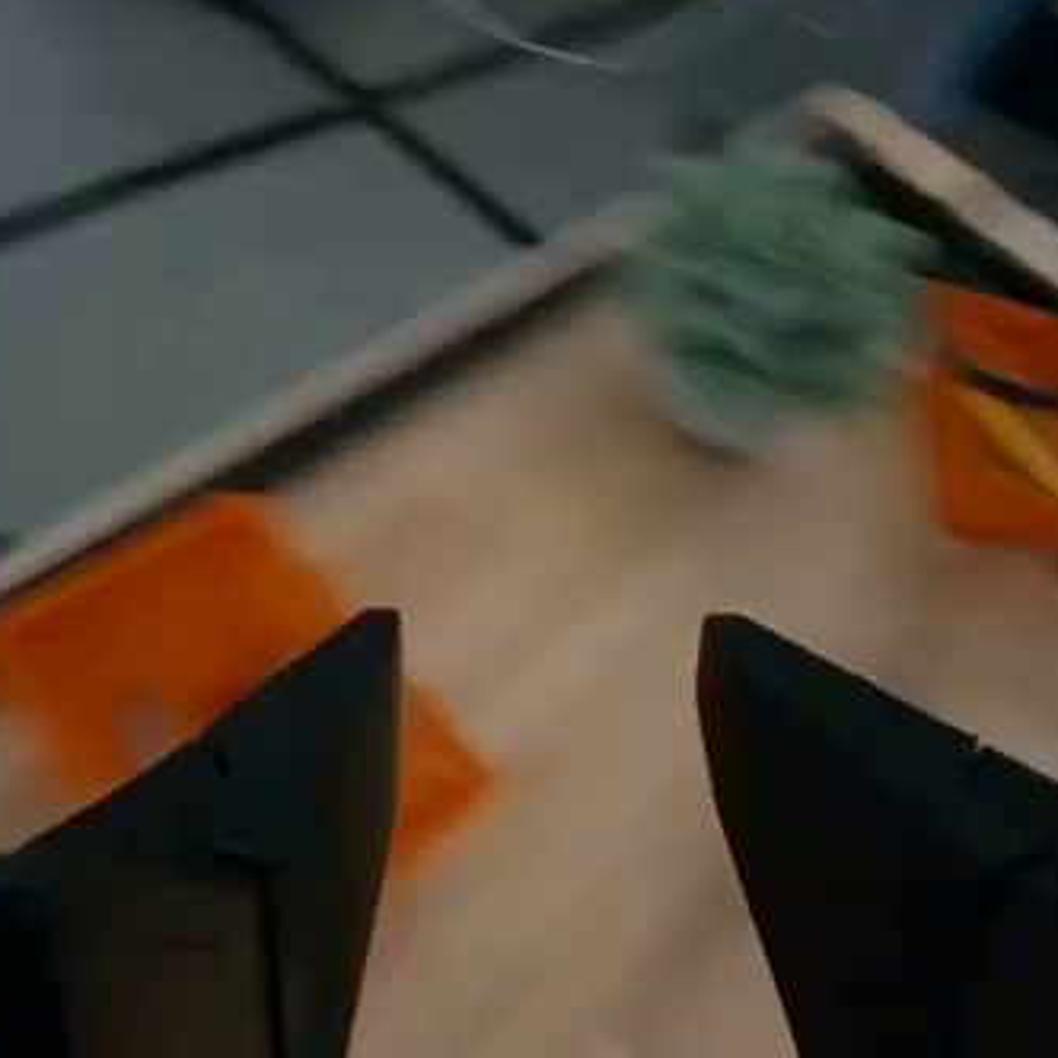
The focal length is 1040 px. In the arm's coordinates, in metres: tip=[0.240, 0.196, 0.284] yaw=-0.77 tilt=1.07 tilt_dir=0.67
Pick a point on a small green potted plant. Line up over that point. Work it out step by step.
Small green potted plant: pixel (782, 288)
Spot straight below the gripper: below the picture
Gap right in the picture: about 0.173 m
Gap up in the picture: about 0.319 m
Picture right, in the arm's axes = (cos(yaw), sin(yaw)) = (cos(-0.77), sin(-0.77)) = (0.718, -0.696)
Picture up, in the arm's axes = (-sin(yaw), cos(yaw)) = (0.696, 0.718)
Move = gap right * picture right + gap up * picture up = 0.173 * (0.718, -0.696) + 0.319 * (0.696, 0.718) = (0.346, 0.109) m
Goal = tip + move = (0.240, 0.196) + (0.346, 0.109) = (0.586, 0.305) m
Length of the move = sqrt(0.346^2 + 0.109^2) = 0.363 m
Lined up already (within 0.02 m)? 0.363 >= 0.02, so no
